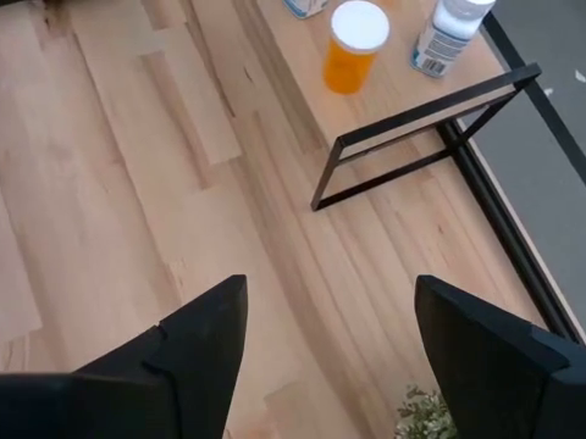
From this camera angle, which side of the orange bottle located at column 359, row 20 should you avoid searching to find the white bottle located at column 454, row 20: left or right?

left

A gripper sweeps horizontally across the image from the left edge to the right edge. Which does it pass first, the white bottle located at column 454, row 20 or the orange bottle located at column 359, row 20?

the orange bottle

